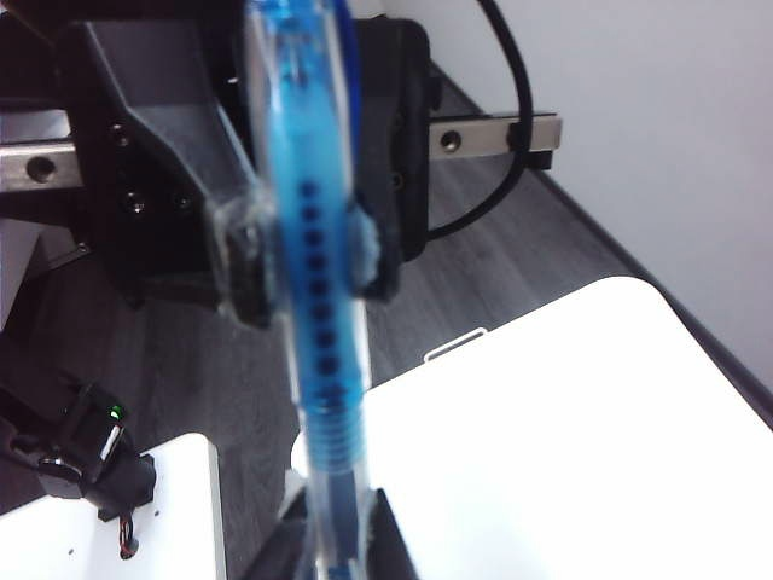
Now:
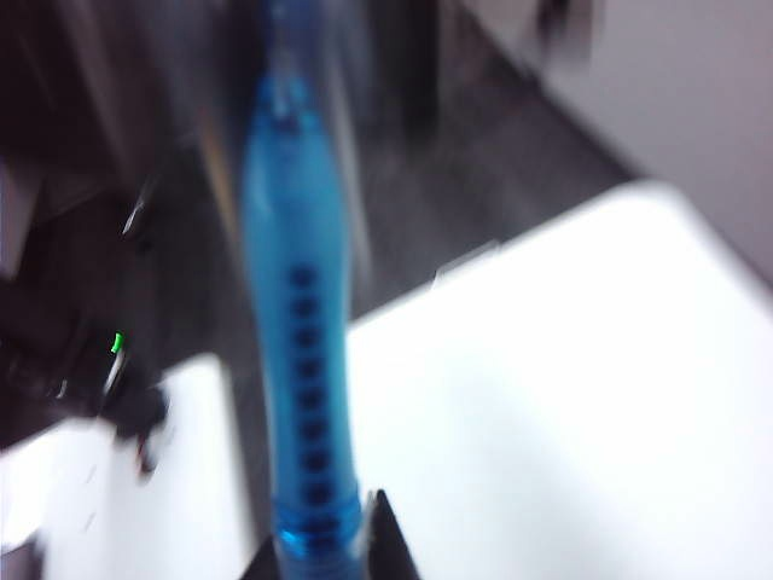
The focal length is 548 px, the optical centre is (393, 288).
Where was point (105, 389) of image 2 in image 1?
[96, 458]
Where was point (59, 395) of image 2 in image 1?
[51, 464]
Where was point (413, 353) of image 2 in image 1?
[399, 422]
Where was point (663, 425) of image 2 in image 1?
[640, 498]
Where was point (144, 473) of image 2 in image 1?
[127, 543]
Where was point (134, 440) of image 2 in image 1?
[119, 509]
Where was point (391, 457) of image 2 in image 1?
hidden
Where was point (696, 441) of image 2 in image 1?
[671, 514]
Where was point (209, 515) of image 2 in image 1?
out of view
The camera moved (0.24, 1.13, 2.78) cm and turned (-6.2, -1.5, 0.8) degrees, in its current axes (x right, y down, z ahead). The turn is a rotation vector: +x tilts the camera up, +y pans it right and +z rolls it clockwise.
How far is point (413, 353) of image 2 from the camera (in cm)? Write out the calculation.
Match in image 1: (399, 422)
Lens distortion: small
Corrected for the turn = (399, 422) rotated by (6.2, 1.5, -0.8) degrees = (415, 360)
Shift in y = 360 - 353 = 7 px, too small to triangulate
Depth by eye ~ 61.0 cm
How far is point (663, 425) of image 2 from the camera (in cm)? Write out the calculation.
Match in image 1: (640, 498)
Lens distortion: small
Corrected for the turn = (640, 498) rotated by (6.2, 1.5, -0.8) degrees = (651, 431)
Shift in x = 651 - 663 = -12 px
Pixels from centre = 651 - 393 = 258 px
Depth = (focal length * move right - pixels from centre * move ahead) / shift = (548 * 0.24 - 258 * 2.78) / (-12) = (131.52 - 717.24) / (-12) = -585.72 / (-12) = 48.8 cm
